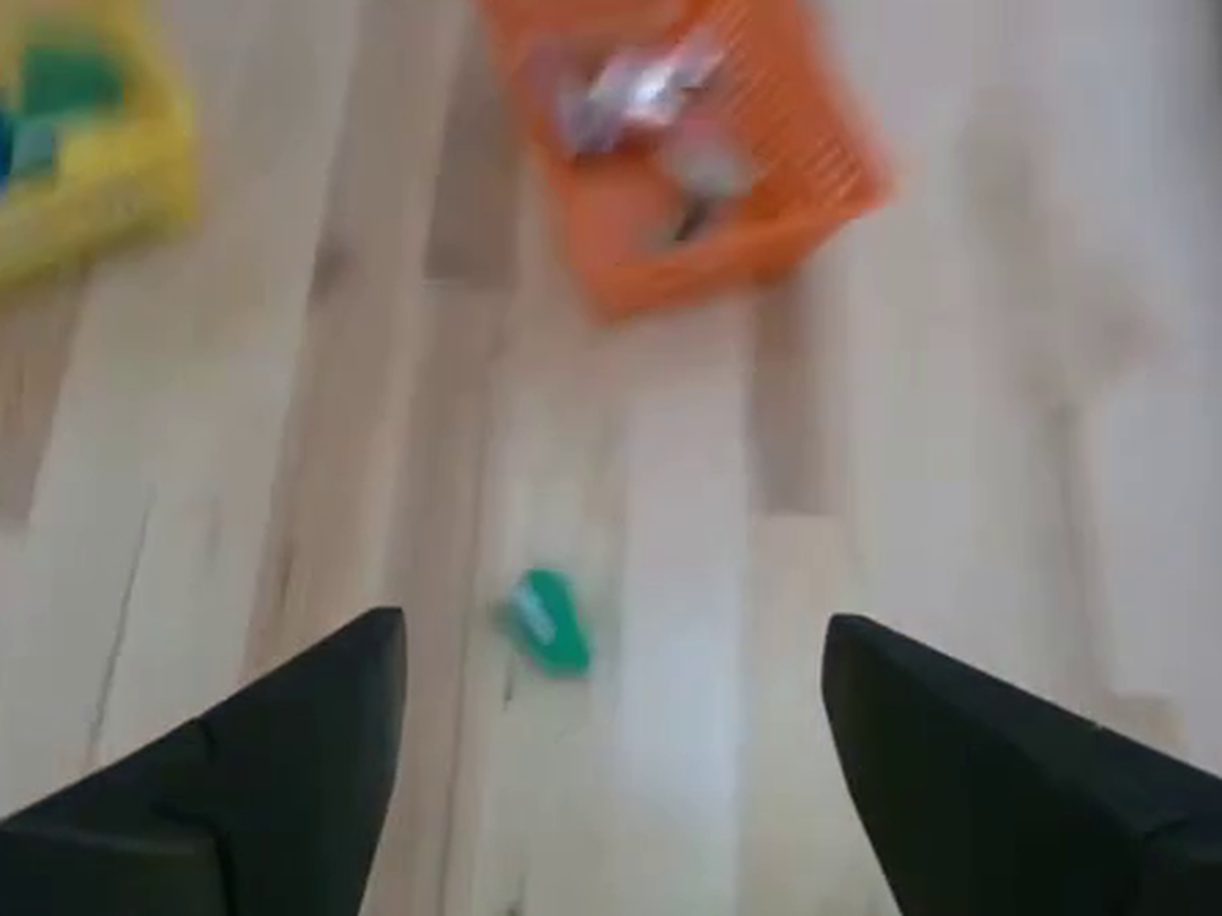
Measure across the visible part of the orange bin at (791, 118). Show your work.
Physical size ≈ 11.7 cm
Edges: (544, 169), (830, 65)
Size in pixels = √((830 − 544)² + (169 − 65)²) = 304 px
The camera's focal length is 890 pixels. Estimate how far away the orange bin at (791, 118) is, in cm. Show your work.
Depth = focal length × physical size / size in pixels = 890 × 11.7 / 304 = 34.3 cm
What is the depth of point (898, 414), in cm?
34.6
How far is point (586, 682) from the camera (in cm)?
31.2
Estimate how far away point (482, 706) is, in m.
0.309
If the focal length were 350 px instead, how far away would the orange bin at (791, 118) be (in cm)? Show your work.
Depth = focal length × physical size / size in pixels = 350 × 11.7 / 304 = 13.5 cm
